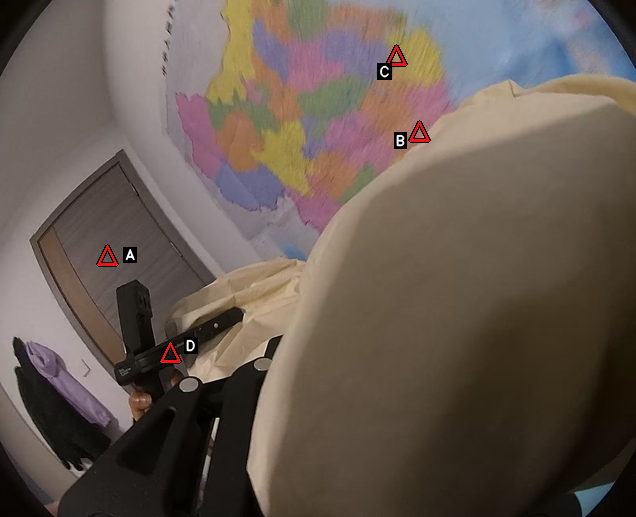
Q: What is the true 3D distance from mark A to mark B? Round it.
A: About 169 cm.
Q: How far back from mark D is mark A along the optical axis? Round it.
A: About 89 cm.
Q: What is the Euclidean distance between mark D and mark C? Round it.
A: About 37 cm.
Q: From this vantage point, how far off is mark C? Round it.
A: About 15 cm.
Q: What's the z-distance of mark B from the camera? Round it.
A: About 19 cm.
